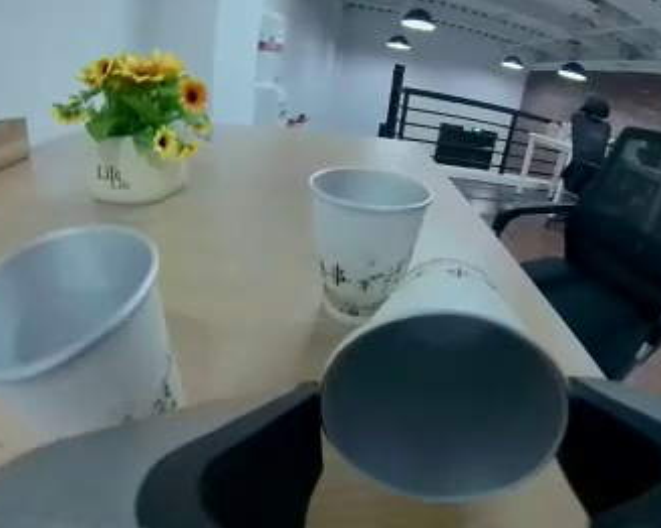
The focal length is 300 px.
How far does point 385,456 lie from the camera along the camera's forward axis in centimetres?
9.1

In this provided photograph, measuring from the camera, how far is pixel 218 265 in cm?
24.2

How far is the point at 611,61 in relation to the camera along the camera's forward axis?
2.774m

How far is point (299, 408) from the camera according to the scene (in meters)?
0.089

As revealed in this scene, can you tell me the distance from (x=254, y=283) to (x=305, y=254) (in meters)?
0.050

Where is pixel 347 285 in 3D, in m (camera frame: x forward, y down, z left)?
(0.183, 0.013, -0.010)

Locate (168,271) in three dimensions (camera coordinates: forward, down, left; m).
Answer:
(0.231, 0.007, 0.121)

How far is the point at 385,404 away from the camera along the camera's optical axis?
89 mm

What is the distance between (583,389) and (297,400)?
0.084 meters

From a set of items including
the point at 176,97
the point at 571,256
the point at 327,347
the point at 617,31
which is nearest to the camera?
the point at 327,347

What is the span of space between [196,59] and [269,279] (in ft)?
3.781

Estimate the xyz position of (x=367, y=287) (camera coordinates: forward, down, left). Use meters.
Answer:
(0.180, 0.014, -0.021)

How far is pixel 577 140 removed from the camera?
6.102 ft

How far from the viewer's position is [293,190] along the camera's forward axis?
37.4 cm

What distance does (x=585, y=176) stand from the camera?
186.1cm

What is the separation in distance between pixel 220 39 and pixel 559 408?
134.5 cm

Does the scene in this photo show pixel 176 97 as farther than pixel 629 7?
No

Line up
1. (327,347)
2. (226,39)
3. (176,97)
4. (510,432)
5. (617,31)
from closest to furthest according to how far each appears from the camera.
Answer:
(510,432) → (327,347) → (176,97) → (226,39) → (617,31)

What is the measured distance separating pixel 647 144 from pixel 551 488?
107.1 centimetres

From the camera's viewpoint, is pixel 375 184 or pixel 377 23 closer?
pixel 375 184

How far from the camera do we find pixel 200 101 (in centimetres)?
29.3

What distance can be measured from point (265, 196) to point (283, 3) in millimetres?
2597
